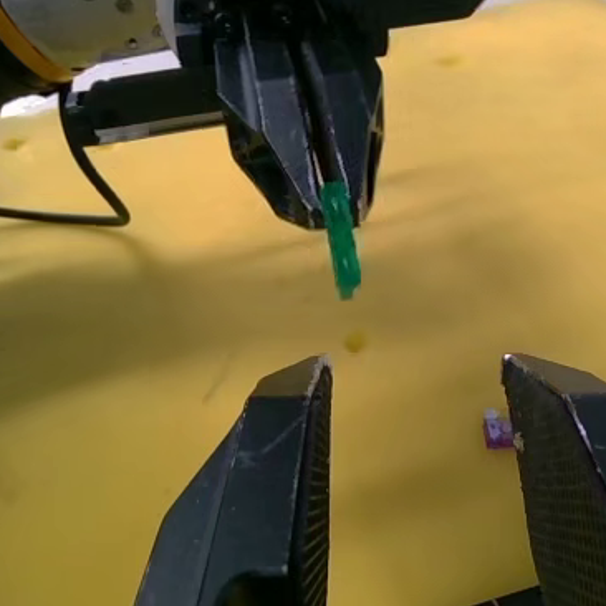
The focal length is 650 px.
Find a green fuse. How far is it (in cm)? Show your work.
Position in the image: (333, 194)
Opposite edges: (332, 183), (351, 297)
Apparent span = sqrt((351 - 332)^2 + (297 - 183)^2) = 116 px
Real span: about 2.0 cm
Distance = focal length * real span / apparent span = 650 * 2.0 / 116 = 11.2 cm
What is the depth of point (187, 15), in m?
0.152
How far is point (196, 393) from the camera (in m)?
0.268
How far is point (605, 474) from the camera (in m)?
0.067
